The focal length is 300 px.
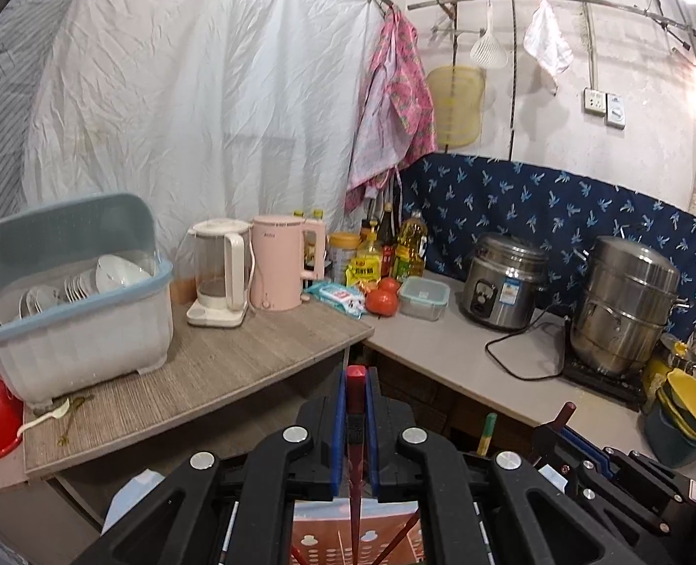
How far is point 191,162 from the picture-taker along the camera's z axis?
2.086ft

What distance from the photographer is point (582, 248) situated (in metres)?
0.823

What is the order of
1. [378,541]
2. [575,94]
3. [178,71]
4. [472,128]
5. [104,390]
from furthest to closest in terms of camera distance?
[472,128], [575,94], [178,71], [104,390], [378,541]

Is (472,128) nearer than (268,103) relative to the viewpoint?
No

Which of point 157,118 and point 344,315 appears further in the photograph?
point 344,315

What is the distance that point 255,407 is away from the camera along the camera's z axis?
2.842 ft

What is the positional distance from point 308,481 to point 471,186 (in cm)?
119.0

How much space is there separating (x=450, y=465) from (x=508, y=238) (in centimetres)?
90.5

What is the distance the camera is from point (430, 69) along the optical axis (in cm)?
112.6

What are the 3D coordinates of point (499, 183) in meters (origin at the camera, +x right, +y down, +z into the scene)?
(0.554, -0.370, 0.983)

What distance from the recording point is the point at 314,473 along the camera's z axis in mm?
64

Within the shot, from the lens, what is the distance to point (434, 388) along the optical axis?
783mm

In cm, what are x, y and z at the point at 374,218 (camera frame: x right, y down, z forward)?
(10.0, -24.5, 114.5)

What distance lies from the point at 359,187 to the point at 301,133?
1.129 feet

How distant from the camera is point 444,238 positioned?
123.0 centimetres

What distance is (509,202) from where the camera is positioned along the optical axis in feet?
3.193

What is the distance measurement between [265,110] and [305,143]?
18.4cm

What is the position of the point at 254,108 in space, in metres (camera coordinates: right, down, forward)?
(-0.270, -0.502, 0.742)

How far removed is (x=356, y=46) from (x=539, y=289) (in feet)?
3.443

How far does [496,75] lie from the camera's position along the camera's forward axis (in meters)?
0.943

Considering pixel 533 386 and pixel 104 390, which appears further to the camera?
pixel 533 386

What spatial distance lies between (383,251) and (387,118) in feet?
1.776

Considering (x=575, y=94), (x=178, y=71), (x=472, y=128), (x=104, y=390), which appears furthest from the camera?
(x=472, y=128)
